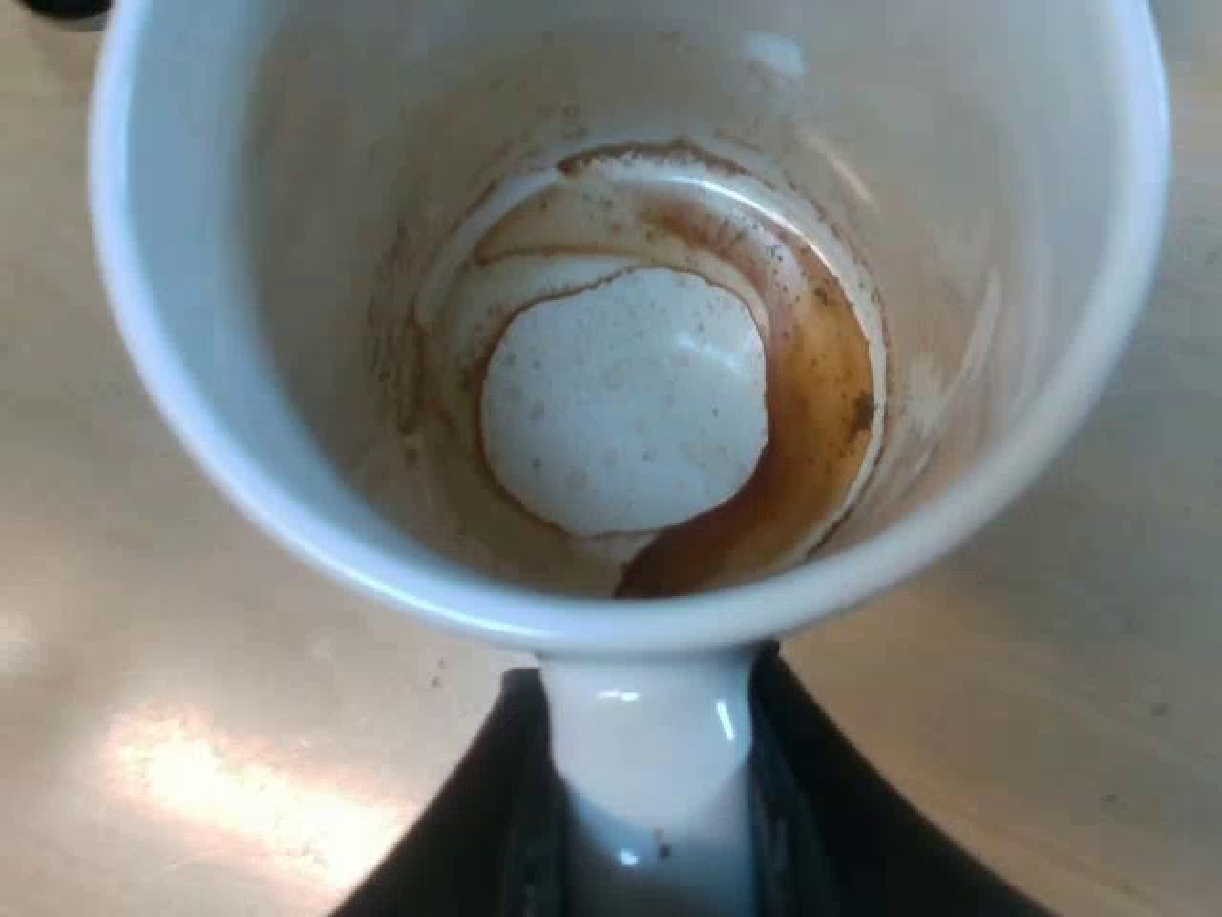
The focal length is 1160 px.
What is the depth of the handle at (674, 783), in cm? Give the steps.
Physical span ~ 1.5 cm
Edges: (566, 783), (747, 783)
Span in the image = 747 - 566 = 181 px
Depth = focal length * physical span / span in the image = 1160 * 1.5 / 181 = 9.6 cm
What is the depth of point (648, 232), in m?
0.166
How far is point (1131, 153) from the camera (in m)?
0.098
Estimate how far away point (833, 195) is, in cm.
15.1
